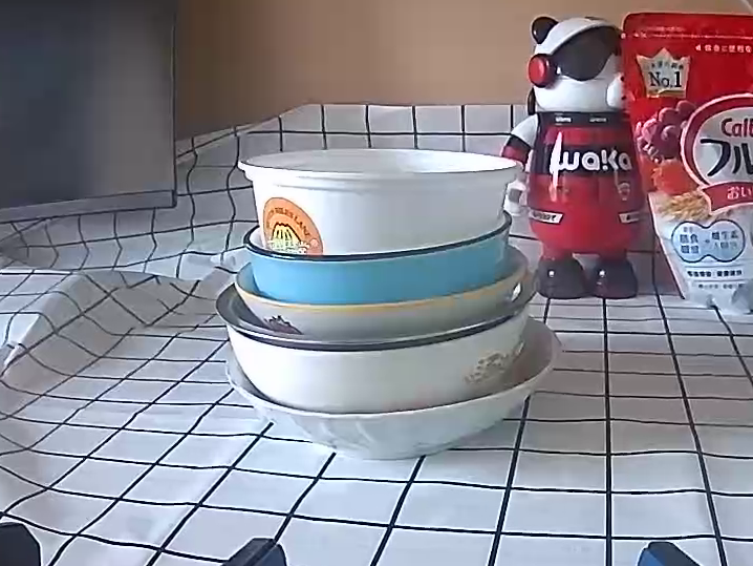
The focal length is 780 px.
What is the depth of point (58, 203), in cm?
72.7
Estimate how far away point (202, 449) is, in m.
0.415
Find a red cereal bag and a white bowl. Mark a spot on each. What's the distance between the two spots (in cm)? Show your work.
Red cereal bag: pixel (740, 108), depth ≈ 59.7 cm
White bowl: pixel (316, 198), depth ≈ 34.5 cm
Difference in the image plane ≈ 33.0 cm
Depth difference = 59.7 - 34.5 = 25.2 cm
Total distance = sqrt(difference in the image plane^2 + depth difference^2) = sqrt(33.0^2 + 25.2^2) = 41.5 cm
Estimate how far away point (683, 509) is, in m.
0.341
